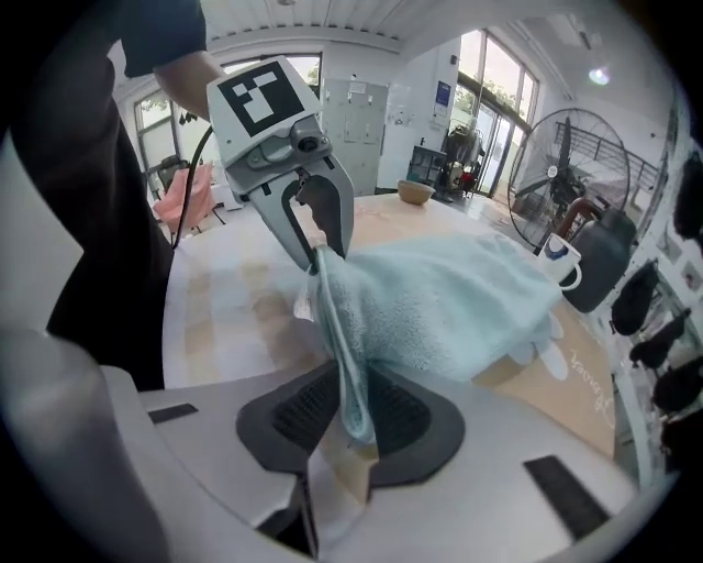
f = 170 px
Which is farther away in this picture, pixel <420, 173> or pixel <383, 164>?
pixel <420, 173>
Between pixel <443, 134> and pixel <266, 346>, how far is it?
4.13 m
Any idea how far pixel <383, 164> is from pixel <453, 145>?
1.57 m
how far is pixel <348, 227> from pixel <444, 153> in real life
3.62 m
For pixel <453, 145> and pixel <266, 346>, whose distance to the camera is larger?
pixel <453, 145>
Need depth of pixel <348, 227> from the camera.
0.18 m
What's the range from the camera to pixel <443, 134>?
2.41 m
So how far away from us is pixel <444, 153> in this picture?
2.43 m
